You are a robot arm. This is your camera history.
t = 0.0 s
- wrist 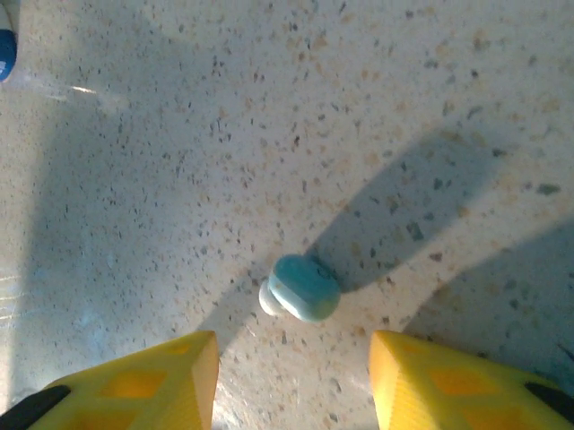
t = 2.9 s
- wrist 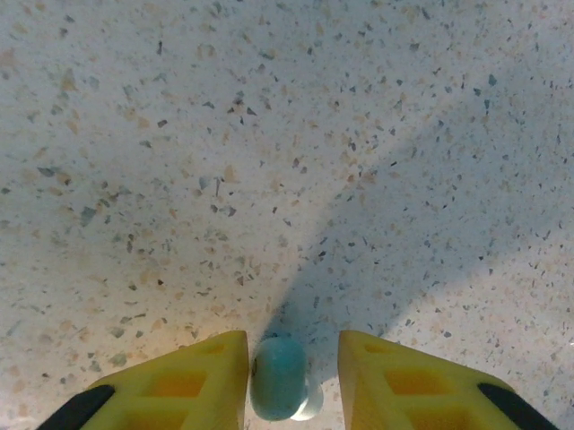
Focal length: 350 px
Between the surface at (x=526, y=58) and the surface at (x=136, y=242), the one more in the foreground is the surface at (x=136, y=242).
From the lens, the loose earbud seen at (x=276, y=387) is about 9.1 cm away.
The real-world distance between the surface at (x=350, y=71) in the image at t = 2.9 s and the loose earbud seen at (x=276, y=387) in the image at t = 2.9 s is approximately 9.1 cm.
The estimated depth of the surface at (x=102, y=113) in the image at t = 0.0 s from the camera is 18.7 cm.
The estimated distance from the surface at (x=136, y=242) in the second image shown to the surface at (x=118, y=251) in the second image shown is 0.4 cm.
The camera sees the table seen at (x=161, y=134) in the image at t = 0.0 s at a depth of 15.3 cm.
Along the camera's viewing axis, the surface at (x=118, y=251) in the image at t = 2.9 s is 8.2 cm out.
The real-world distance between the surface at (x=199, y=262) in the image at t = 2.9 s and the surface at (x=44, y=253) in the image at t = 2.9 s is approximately 3.4 cm.
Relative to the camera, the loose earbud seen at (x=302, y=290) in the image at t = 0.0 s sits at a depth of 9.4 cm.
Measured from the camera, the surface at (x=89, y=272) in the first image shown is 20.9 cm away.
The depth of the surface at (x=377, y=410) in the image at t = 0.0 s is 8.7 cm.
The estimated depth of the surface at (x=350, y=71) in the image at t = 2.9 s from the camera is 10.4 cm.
